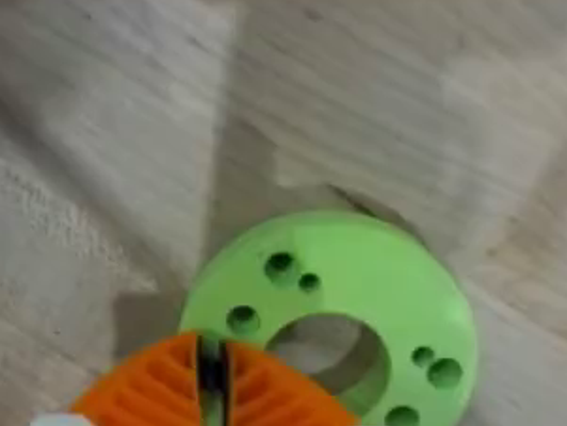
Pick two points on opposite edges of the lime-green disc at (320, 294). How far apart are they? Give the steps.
True size ~ 8.2 cm
Endpoints: (231, 245), (476, 381)
Size in pixels = sqrt((476 - 231)**2 + (381 - 245)**2) = 280 px
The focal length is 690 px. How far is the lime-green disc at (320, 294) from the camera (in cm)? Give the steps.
Depth = focal length * true size / size in pixels = 690 * 8.2 / 280 = 20.2 cm
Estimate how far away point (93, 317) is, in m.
0.219
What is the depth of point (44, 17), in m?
0.185
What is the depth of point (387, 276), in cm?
18.9
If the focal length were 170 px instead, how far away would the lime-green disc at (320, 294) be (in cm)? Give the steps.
Depth = focal length * true size / size in pixels = 170 * 8.2 / 280 = 5.0 cm
